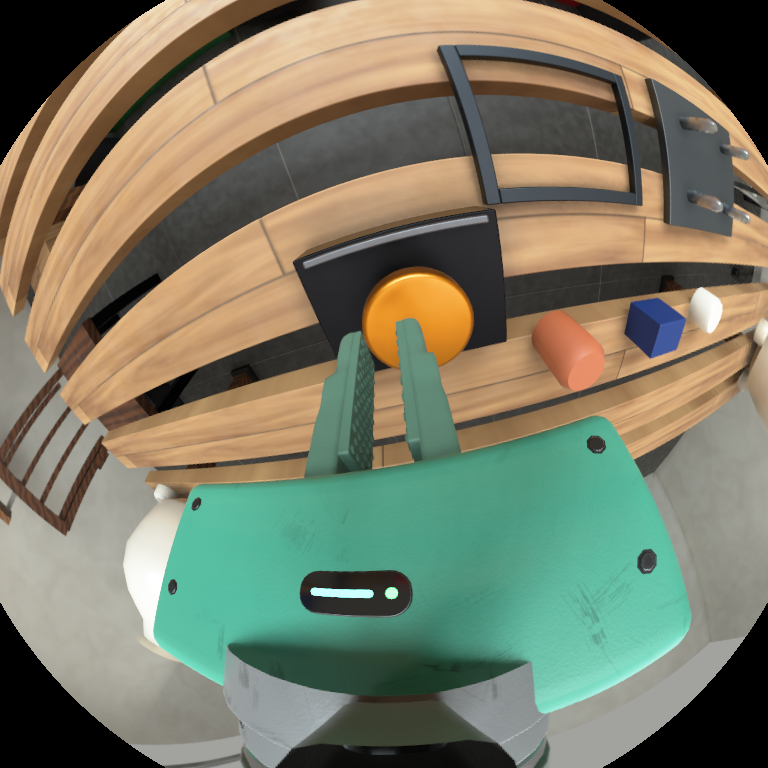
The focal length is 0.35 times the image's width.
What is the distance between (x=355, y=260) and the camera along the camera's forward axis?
195 mm

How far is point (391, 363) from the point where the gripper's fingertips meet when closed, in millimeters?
58

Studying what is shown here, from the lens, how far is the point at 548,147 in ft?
1.839

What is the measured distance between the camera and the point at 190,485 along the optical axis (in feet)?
1.848

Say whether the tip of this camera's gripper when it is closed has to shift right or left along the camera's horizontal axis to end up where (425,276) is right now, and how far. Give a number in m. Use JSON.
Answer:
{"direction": "right", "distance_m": 0.026}

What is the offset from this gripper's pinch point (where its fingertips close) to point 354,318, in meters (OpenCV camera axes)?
(-0.026, -0.028, 0.085)

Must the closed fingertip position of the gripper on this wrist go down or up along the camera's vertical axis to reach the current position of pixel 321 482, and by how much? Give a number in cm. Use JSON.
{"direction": "down", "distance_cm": 5.0}

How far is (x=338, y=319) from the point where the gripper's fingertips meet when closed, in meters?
0.098

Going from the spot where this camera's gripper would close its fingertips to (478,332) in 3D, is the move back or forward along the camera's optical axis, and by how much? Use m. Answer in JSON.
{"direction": "forward", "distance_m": 0.095}

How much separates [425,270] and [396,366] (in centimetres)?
7.5

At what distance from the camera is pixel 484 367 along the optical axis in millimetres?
321

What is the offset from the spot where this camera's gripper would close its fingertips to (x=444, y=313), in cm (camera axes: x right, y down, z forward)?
(4.1, -1.8, 3.0)

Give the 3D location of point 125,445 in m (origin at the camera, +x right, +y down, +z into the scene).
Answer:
(-0.700, 0.167, 0.464)

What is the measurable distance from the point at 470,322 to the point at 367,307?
0.072 meters

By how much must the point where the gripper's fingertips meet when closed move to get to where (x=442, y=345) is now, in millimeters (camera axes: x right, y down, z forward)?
(43, 2, 46)

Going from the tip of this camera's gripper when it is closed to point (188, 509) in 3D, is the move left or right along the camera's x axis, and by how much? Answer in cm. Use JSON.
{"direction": "left", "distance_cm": 5.3}

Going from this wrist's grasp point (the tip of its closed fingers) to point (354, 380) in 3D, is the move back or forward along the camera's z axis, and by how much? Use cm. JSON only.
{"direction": "back", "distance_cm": 4.6}

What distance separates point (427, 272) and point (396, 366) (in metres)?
0.075

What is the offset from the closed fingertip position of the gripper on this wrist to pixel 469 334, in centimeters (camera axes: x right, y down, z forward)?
(6.2, -0.6, 4.0)

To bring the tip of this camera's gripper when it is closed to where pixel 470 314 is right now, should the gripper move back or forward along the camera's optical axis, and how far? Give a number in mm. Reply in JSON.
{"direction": "forward", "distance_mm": 30}
